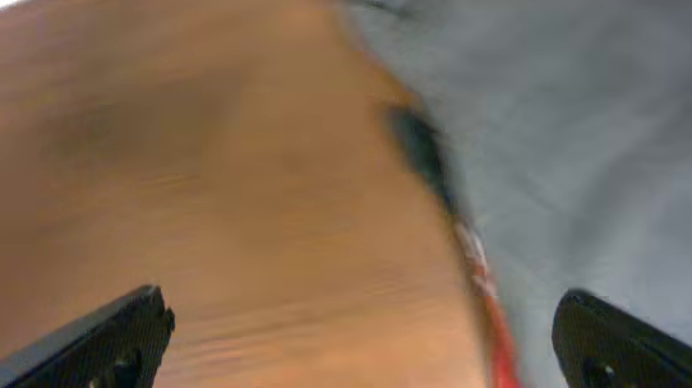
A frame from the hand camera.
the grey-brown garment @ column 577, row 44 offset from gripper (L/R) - 168 mm to the right
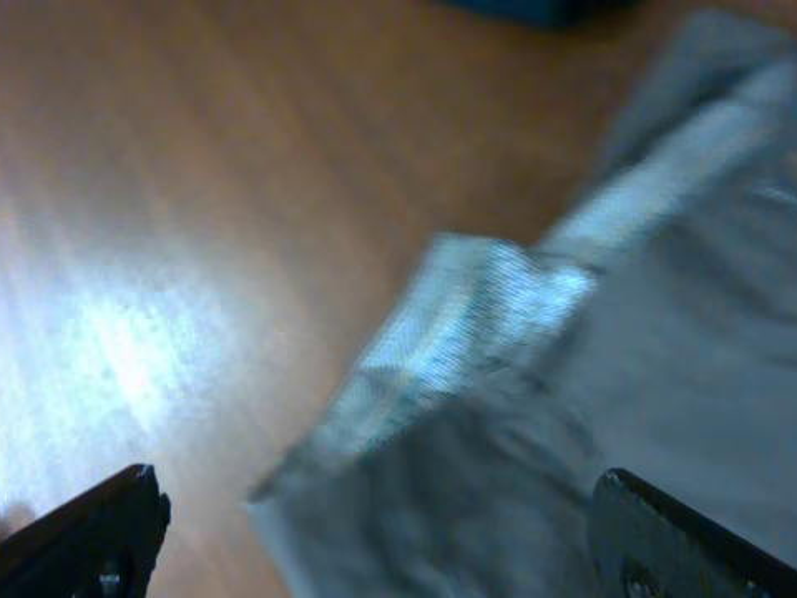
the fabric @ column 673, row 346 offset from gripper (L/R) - 95 mm to the right
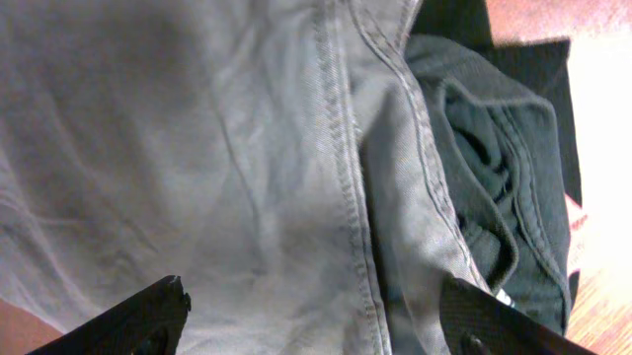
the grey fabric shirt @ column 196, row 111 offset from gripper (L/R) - 42 mm to the left
